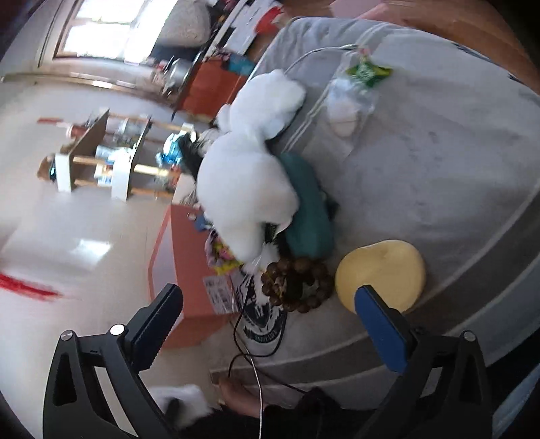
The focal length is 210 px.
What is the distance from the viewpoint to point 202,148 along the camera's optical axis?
1.107 ft

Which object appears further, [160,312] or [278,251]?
[278,251]

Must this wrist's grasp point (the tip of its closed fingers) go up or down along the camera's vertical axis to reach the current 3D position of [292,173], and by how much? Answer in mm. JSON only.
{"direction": "up", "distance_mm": 99}

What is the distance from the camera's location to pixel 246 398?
300 mm

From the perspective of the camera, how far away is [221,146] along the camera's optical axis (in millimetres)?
279

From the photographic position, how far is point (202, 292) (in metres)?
0.384

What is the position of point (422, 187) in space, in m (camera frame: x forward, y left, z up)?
(0.157, -0.151, 0.035)

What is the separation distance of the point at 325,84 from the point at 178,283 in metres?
0.439

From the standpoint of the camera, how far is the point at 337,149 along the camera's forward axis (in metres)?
0.247

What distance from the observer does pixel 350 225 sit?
227 millimetres

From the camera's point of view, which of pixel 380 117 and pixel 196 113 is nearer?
pixel 380 117

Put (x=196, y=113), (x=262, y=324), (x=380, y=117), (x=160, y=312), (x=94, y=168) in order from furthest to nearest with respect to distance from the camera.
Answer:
(x=196, y=113), (x=94, y=168), (x=262, y=324), (x=380, y=117), (x=160, y=312)

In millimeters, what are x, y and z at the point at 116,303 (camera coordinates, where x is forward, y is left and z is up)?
(508, 489, -262)

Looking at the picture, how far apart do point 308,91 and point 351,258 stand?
279 mm

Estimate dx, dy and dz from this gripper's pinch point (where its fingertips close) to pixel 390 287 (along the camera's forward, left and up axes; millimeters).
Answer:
(31, -114, -23)

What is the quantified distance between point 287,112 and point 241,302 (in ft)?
1.188

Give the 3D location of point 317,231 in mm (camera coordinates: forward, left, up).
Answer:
(228, -57, -9)

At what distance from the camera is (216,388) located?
0.440 metres

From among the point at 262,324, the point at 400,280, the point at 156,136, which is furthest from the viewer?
the point at 156,136

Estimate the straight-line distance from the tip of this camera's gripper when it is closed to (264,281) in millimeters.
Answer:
136

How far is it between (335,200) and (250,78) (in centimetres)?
49.0

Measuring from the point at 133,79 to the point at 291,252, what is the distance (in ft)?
8.420

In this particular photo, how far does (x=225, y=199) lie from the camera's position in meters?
0.249

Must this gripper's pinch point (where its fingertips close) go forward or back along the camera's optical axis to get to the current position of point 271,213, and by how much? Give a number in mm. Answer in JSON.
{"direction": "forward", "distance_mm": 97}

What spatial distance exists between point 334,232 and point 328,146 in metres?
0.118

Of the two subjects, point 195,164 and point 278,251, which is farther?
point 195,164

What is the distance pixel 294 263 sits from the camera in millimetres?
228
